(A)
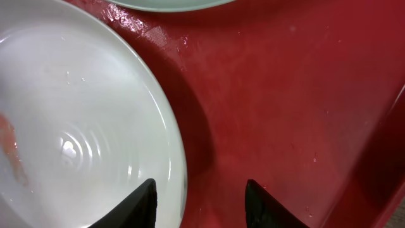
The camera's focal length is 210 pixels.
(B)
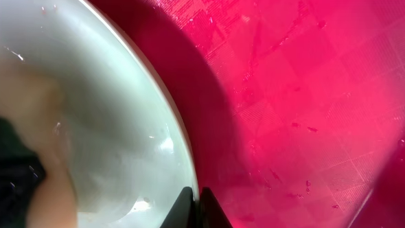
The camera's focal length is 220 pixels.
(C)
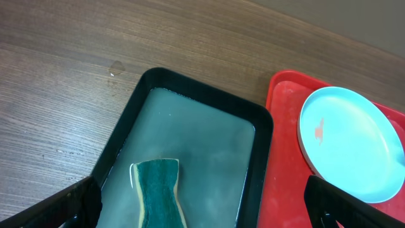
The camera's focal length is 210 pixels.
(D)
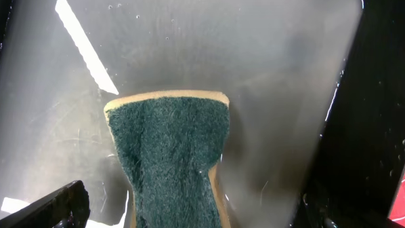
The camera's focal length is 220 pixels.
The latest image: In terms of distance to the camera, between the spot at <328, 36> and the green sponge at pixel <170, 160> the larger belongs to the spot at <328, 36>.
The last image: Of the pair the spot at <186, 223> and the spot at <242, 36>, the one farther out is the spot at <242, 36>.
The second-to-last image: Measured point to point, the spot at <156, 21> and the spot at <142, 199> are 11.3 inches apart.
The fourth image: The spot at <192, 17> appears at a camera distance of 4.4 inches.
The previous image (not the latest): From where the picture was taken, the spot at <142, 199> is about 8.9 inches away.
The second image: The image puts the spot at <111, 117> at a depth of 3.8 inches.
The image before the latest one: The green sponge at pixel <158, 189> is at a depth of 9.0 inches.
